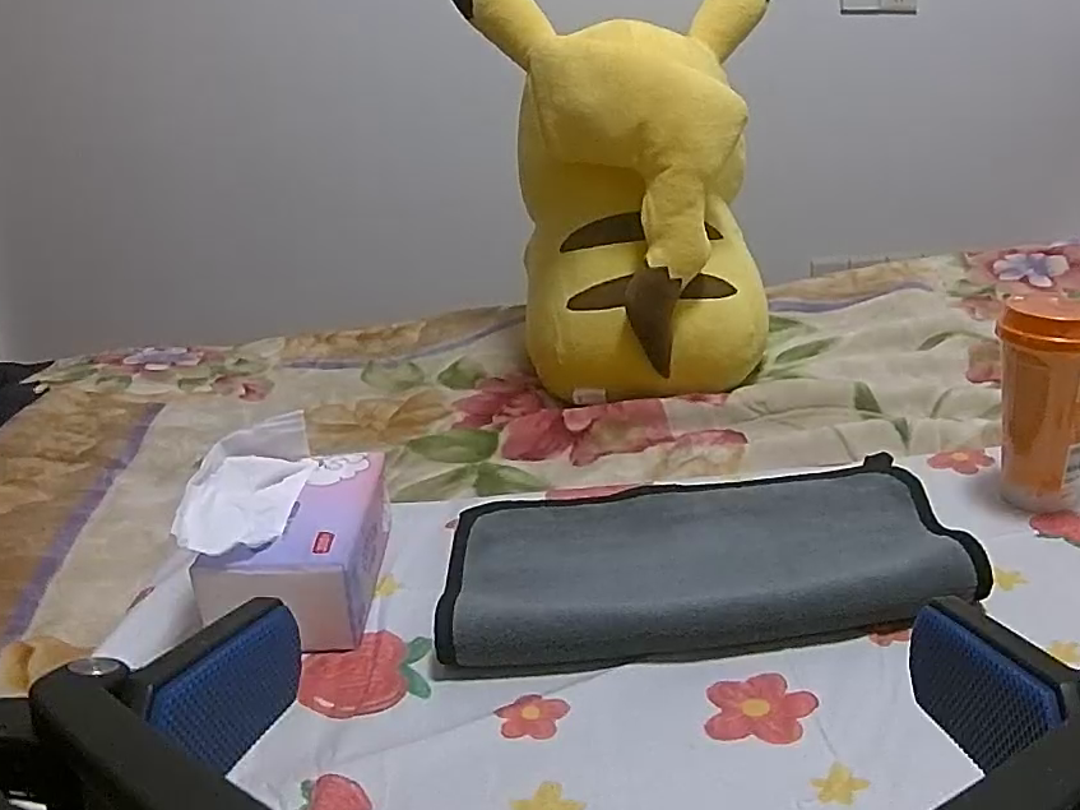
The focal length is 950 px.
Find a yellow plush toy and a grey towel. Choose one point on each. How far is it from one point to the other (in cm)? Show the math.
Yellow plush toy: pixel (643, 220), depth ≈ 87.3 cm
Grey towel: pixel (694, 567), depth ≈ 55.1 cm
Offset across the image ≈ 26.1 cm
Depth offset = 87.3 - 55.1 = 32.2 cm
Straight-line distance = √(offset across the image² + depth offset²) = √(26.1² + 32.2²) = 41.4 cm
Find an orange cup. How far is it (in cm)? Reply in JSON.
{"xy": [1051, 405], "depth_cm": 57.8}
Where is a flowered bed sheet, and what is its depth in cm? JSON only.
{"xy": [668, 768], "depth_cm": 40.4}
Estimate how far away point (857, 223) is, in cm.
198.0
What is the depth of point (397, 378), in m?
1.030
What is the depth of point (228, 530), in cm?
49.9
